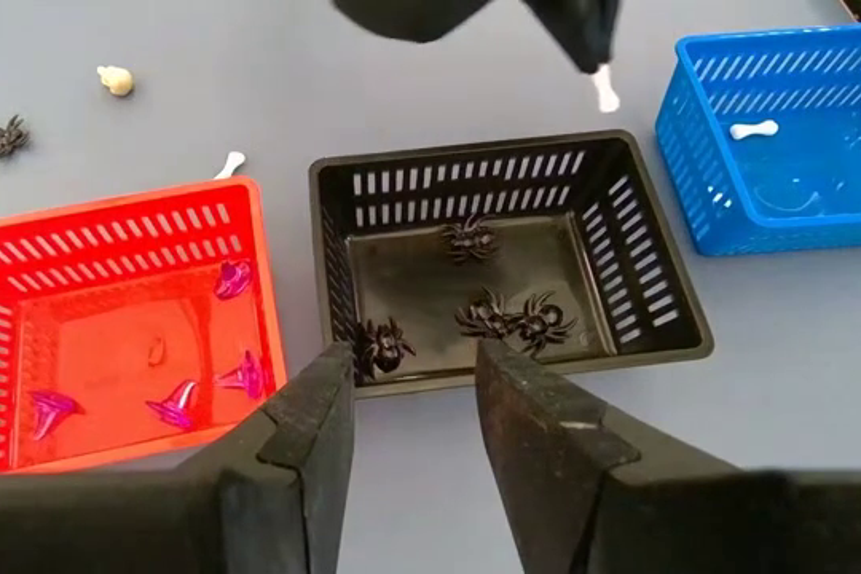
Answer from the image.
**How wide does the hand have to open to take the black spider at pixel [469, 238]?
(1) 1.4cm (2) 5.2cm (3) 2.7cm**
3

**From where this photo was taken, how far away is the black tray at pixel [562, 192]?
(1) 27.1cm (2) 13.3cm (3) 55.1cm (4) 112.1cm**
1

